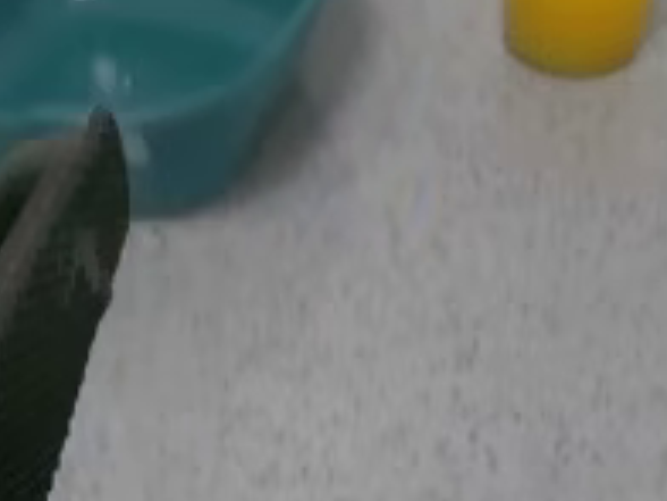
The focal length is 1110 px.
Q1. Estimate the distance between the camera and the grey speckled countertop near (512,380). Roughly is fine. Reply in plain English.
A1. It's roughly 41 cm from the lens.

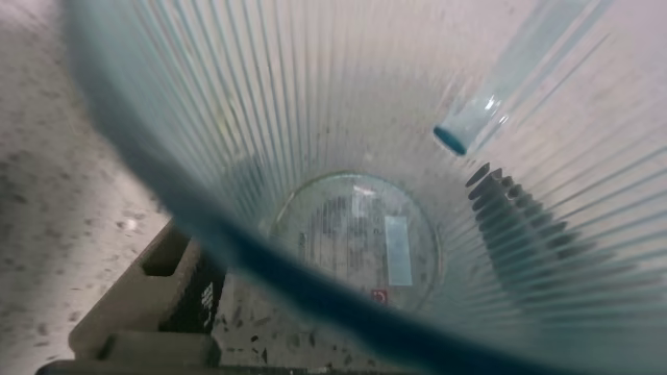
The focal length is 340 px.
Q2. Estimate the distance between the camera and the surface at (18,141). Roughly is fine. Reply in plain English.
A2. It's roughly 14 cm from the lens.

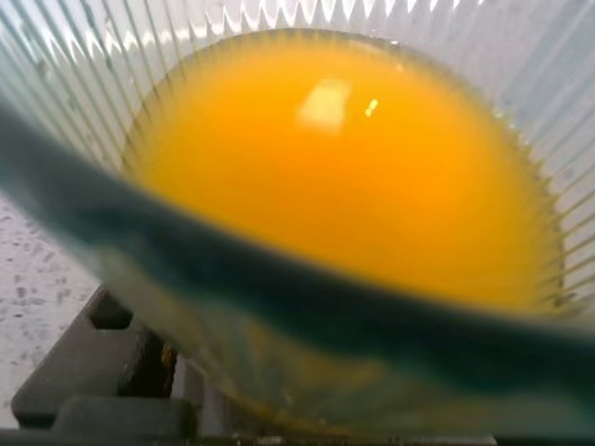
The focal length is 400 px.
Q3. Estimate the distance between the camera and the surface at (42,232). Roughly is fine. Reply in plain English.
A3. It's roughly 12 cm from the lens.

